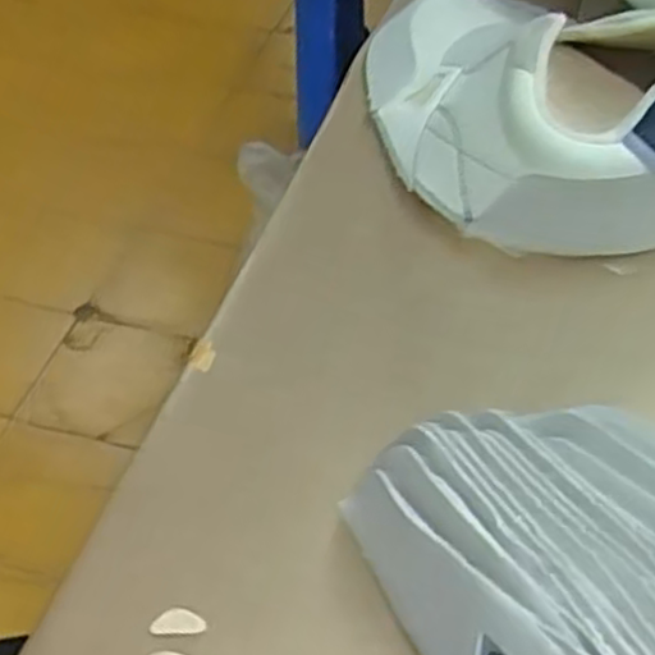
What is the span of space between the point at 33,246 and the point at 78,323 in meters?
0.25

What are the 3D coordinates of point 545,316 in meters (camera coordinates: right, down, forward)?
(0.096, -0.005, 0.413)

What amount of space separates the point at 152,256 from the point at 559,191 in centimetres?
118.7

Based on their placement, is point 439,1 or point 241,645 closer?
point 241,645

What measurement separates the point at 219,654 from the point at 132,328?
1.12 meters

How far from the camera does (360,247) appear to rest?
0.45m

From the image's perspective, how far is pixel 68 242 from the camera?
159.8 cm

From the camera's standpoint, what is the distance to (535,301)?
16.54 inches

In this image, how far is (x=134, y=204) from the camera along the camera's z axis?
5.394ft

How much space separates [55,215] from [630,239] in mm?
1382

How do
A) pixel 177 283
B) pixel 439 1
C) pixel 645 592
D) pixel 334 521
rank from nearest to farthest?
1. pixel 645 592
2. pixel 334 521
3. pixel 439 1
4. pixel 177 283

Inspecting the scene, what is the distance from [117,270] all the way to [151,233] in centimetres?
9.2

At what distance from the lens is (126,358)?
137.6cm

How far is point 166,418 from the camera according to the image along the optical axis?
0.40 metres

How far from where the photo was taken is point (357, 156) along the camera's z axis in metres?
0.51

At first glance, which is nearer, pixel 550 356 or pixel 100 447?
pixel 550 356

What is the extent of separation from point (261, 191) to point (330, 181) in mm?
606

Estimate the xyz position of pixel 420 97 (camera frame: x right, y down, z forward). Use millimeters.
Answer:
(48, -119, 494)

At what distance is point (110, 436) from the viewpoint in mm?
1283

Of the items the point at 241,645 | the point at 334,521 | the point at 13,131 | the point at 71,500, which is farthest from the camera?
the point at 13,131

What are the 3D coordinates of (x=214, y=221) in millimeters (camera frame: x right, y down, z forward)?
(-180, -168, 1540)

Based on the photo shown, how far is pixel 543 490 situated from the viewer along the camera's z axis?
0.30m

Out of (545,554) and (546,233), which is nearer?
(545,554)
